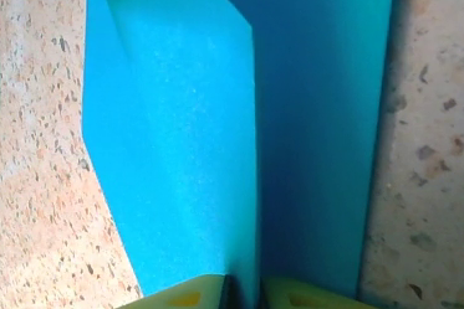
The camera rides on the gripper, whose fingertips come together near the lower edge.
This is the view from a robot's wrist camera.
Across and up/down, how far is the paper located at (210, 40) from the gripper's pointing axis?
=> Go 0.6 centimeters left and 4.5 centimeters up.
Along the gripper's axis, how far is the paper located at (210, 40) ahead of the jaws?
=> Still 2.1 centimeters.
